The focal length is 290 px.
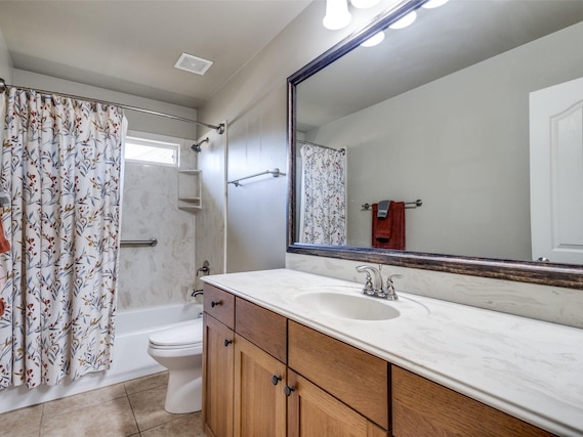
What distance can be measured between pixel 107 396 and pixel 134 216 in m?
1.57

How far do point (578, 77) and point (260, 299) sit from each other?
118 cm

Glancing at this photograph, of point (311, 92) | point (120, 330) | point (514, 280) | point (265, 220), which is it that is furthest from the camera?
point (120, 330)

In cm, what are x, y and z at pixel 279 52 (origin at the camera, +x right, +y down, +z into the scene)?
(-9, -112, 194)

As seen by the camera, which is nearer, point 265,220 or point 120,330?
point 265,220

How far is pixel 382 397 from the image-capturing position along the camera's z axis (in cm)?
65

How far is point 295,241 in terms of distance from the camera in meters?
1.75

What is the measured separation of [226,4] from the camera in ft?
5.53

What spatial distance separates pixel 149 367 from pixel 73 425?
0.63 metres

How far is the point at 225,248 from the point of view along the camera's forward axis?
2455mm

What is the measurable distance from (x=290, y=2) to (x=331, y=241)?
141cm

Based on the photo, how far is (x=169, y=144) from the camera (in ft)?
10.1

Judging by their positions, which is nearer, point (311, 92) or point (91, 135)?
point (311, 92)

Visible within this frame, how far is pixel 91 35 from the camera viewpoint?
1946 millimetres

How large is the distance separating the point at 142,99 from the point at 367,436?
3285 millimetres

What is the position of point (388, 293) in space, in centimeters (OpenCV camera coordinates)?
(36, 28, 109)

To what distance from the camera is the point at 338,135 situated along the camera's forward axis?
154 centimetres

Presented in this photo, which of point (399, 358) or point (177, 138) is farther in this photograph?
point (177, 138)

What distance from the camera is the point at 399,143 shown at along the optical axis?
1.27 metres

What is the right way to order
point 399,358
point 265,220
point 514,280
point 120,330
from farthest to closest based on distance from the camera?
point 120,330
point 265,220
point 514,280
point 399,358

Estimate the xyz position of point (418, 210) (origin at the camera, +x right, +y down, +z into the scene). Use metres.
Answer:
(0.52, -0.03, 1.19)

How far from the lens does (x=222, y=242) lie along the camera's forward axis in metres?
2.53

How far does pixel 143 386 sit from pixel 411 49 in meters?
2.70
